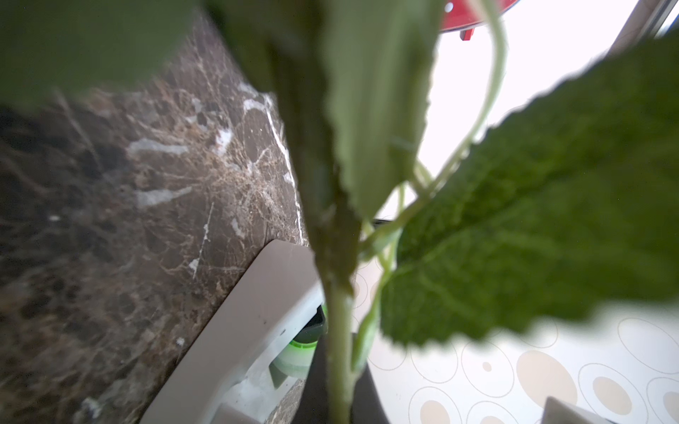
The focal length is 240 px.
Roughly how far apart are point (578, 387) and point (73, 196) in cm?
78.6

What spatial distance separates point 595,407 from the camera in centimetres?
46.6

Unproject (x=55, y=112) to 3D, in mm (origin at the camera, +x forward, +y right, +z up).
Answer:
(61, -73, 24)

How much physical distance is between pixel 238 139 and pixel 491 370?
2.179 feet

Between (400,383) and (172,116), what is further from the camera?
(400,383)

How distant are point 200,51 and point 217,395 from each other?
0.444 ft

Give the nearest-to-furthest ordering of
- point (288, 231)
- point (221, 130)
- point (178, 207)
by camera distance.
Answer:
1. point (178, 207)
2. point (221, 130)
3. point (288, 231)

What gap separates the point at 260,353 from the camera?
0.364 feet

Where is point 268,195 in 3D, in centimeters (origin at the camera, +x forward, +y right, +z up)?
(16.7, -4.7, 1.1)

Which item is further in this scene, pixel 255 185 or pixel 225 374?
pixel 255 185

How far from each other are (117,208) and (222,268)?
59mm

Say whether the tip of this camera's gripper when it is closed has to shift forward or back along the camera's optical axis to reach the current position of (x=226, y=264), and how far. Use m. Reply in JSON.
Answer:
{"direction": "forward", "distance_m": 0.035}

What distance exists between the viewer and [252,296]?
0.436ft

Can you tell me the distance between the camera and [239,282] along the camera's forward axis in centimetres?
14.1

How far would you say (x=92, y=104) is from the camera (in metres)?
0.07

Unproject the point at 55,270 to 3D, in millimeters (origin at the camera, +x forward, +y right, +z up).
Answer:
(64, -76, -15)

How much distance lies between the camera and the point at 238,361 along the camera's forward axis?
105 millimetres

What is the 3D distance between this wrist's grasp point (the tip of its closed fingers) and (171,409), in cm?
6.7

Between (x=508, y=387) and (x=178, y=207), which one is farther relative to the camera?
(x=508, y=387)

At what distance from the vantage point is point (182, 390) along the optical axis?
9.7 centimetres

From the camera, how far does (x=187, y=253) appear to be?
105 millimetres

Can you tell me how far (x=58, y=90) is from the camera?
0.06 meters

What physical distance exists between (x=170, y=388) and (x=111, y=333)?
37mm

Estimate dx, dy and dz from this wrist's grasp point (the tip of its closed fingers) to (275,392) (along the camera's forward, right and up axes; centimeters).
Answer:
(3.5, -3.3, -4.2)

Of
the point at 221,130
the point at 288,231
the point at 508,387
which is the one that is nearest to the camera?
the point at 221,130

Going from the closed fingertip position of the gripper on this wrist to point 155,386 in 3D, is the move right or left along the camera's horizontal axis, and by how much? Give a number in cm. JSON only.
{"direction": "left", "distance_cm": 7.3}

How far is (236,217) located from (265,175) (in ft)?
0.12
